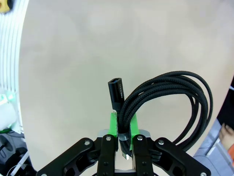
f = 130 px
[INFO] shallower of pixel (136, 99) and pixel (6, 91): Pixel (136, 99).
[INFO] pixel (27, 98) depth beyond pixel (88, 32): 59 mm.
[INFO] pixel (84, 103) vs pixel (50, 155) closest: Pixel (84, 103).
